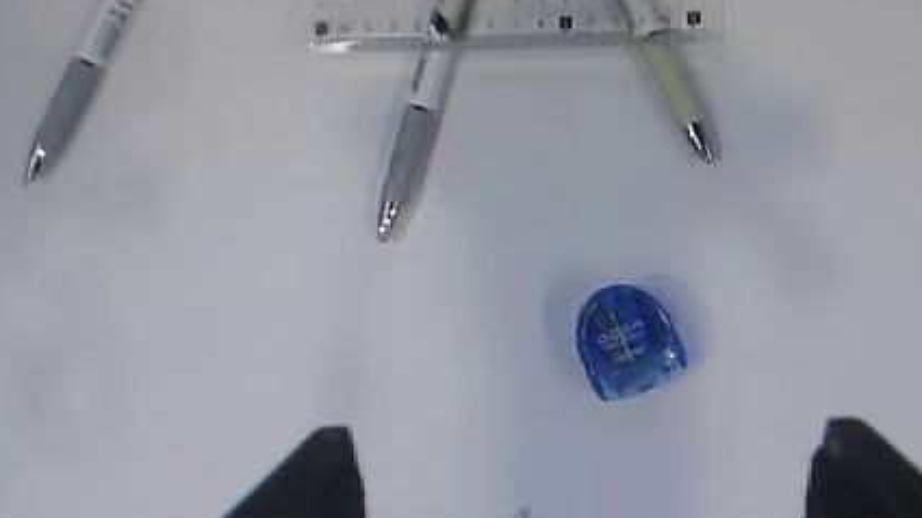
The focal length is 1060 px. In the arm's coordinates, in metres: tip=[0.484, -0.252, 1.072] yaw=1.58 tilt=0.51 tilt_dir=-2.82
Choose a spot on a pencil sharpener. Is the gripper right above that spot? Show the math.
Pencil sharpener: at (630, 341)
Going straight down, the gripper lands at: (687, 335)
Error right in the image ≈ -0.020 m
Error up in the image ≈ -0.002 m
Image right, in the arm's axes = (cos(yaw), sin(yaw)) = (cos(1.58), sin(1.58)) = (-0.009, 1.000)
Image up, in the arm's axes = (-sin(yaw), cos(yaw)) = (-1.000, -0.009)
Move = error right × image right + error up × image up = -0.020 × (-0.009, 1.000) + (-0.002) × (-1.000, -0.009) = (0.002, -0.020) m
Target = tip + move = (0.484, -0.252) + (0.002, -0.020) = (0.486, -0.272) m
Distance to move = √(0.002² + (-0.020)²) = 0.02010 m
Lined up (within 0.02 m)? 0.02010 ≥ 0.02, so no
